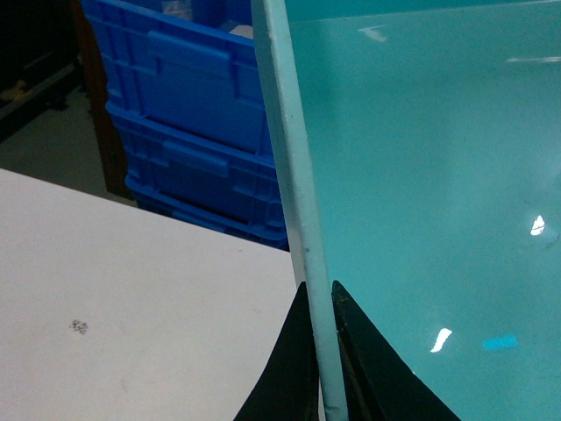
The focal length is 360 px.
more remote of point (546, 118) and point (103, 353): Point (103, 353).
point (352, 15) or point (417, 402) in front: Point (417, 402).
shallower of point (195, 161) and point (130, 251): Point (130, 251).
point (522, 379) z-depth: 16.8 centimeters.
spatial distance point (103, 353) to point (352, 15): 37.9 centimeters.
